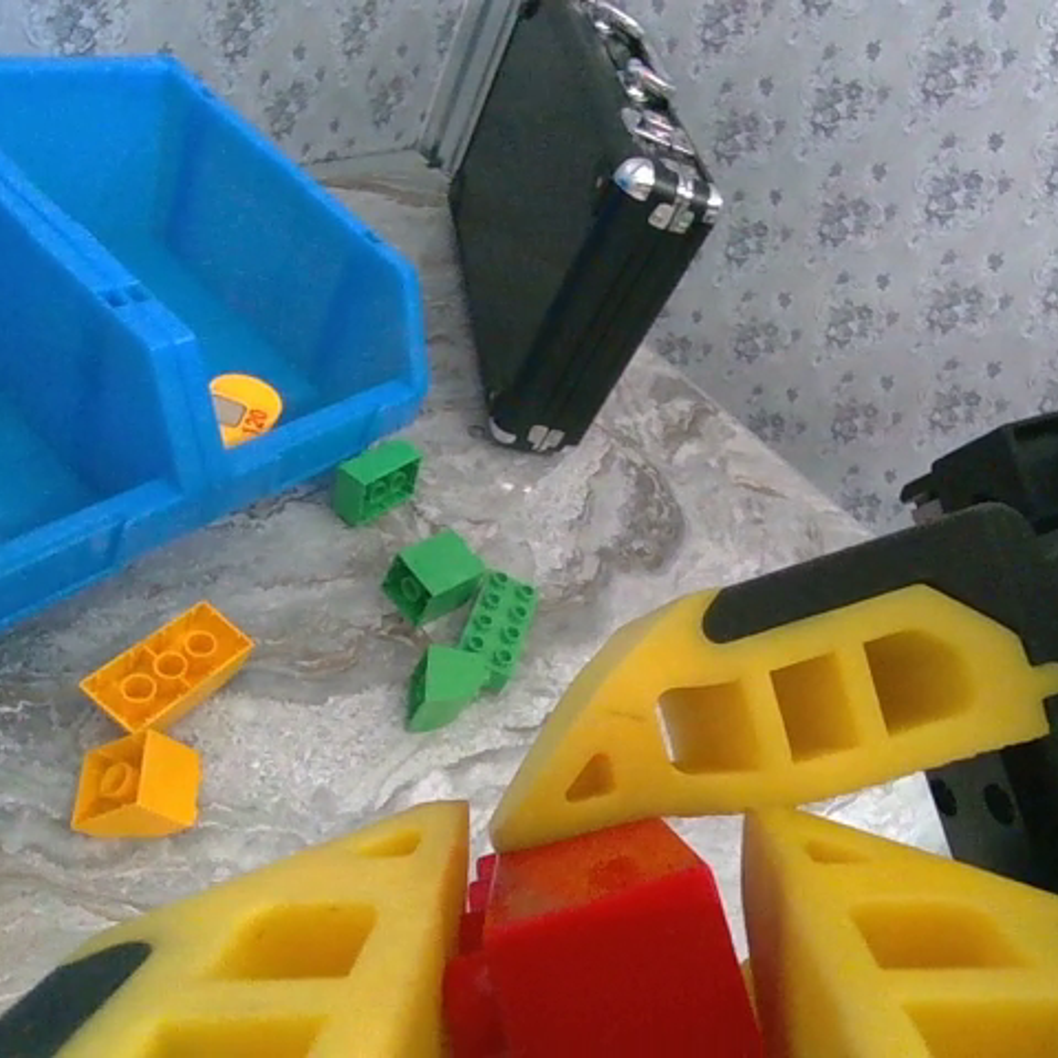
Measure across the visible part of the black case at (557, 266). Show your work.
Physical size ≈ 26.4 cm
Edges: (492, 431), (647, 43)
Size in pixels = √((647 − 492)² + (431 − 43)²) = 418 px
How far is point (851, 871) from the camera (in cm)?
7.3
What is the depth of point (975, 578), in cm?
9.5
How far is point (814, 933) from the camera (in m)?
0.06
